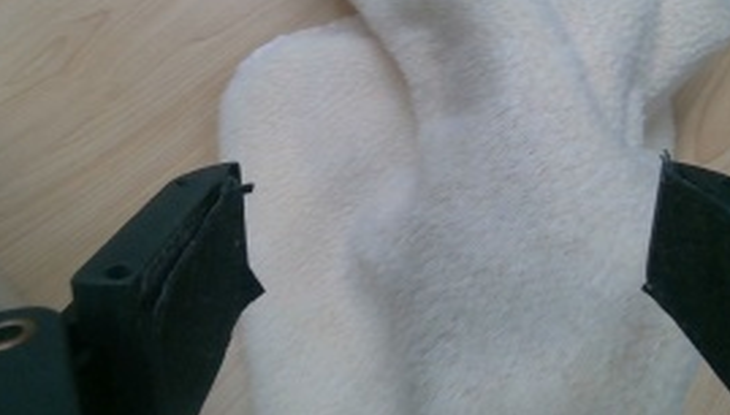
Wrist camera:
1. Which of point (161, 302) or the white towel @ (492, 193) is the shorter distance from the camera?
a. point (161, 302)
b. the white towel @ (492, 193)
a
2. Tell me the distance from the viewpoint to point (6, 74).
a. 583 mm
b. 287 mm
b
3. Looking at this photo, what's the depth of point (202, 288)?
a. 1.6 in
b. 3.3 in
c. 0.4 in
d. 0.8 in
b
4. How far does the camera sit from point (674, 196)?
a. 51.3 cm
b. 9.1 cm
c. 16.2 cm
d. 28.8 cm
b
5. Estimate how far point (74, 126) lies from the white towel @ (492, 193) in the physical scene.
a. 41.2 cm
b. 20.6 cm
b
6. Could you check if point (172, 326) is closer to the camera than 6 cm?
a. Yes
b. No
b
